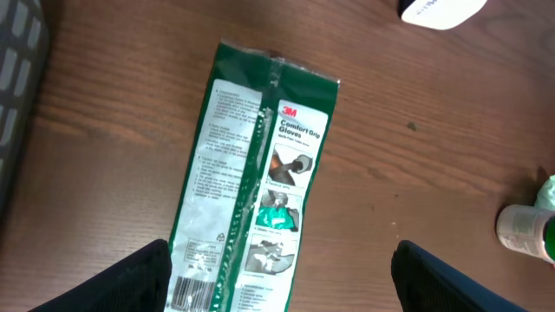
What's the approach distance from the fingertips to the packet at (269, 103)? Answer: That'd be 21.6 cm.
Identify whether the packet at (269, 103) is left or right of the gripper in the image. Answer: It's left for the packet at (269, 103).
